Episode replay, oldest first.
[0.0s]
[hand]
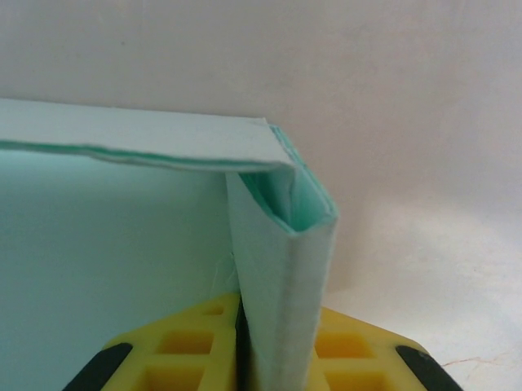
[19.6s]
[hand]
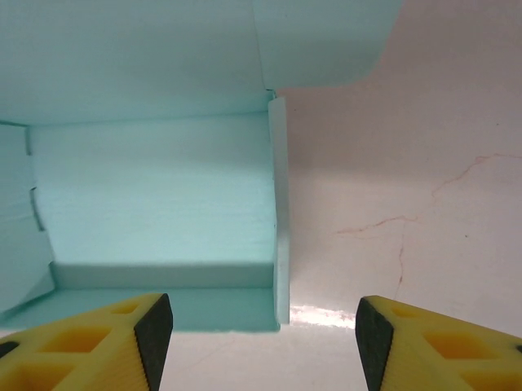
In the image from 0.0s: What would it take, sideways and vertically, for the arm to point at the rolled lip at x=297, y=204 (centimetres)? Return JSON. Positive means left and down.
{"left_cm": -0.6, "down_cm": -4.5}
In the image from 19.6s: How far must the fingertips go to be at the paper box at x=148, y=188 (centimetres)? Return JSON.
{"answer_cm": 11.5}
